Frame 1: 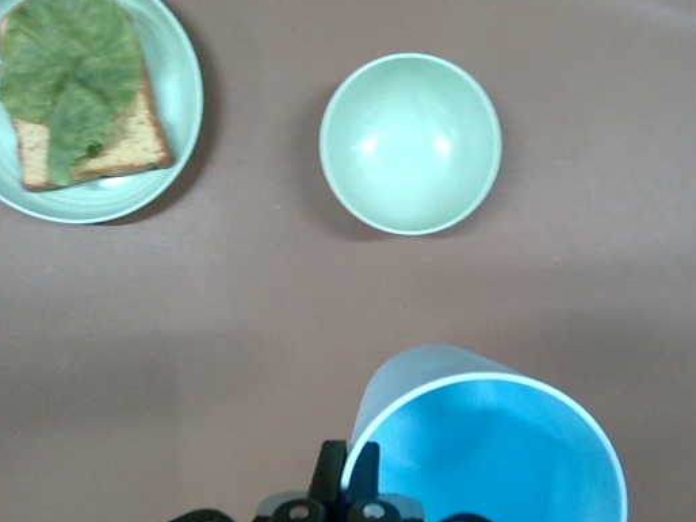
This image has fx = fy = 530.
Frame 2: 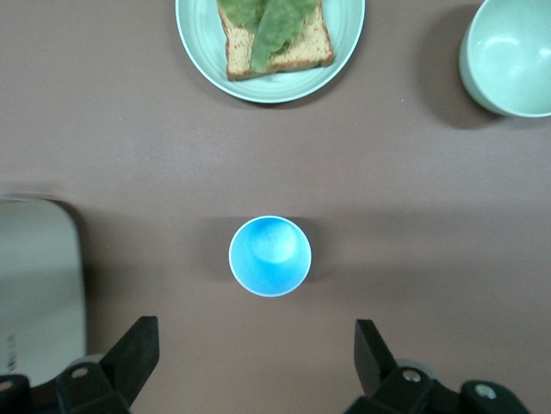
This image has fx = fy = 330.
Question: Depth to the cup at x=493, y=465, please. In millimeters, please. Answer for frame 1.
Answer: ~194 mm

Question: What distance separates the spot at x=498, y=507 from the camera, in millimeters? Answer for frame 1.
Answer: ~180 mm

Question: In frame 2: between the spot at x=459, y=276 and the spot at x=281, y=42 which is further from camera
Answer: the spot at x=459, y=276

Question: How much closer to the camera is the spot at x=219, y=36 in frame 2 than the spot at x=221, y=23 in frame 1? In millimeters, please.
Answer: 77 mm

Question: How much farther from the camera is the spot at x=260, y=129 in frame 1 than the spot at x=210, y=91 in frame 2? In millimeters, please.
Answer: 71 mm

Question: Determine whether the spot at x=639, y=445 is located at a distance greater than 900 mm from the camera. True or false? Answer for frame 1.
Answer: false

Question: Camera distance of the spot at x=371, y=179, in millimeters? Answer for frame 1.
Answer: ~440 mm

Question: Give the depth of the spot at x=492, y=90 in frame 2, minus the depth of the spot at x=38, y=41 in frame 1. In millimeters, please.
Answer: -60 mm

